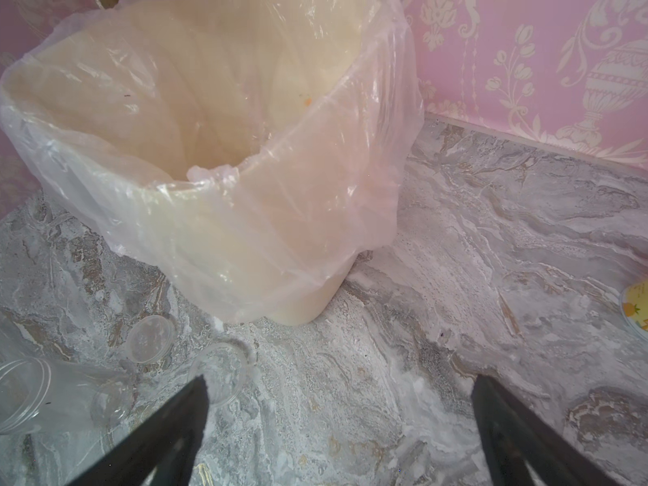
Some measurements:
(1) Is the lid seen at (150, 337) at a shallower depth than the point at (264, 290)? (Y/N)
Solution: N
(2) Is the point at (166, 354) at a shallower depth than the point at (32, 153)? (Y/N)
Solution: N
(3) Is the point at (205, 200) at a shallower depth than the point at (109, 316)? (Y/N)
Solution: Y
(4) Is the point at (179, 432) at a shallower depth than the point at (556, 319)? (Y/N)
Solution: Y
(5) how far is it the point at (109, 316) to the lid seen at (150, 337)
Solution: 7.4 centimetres
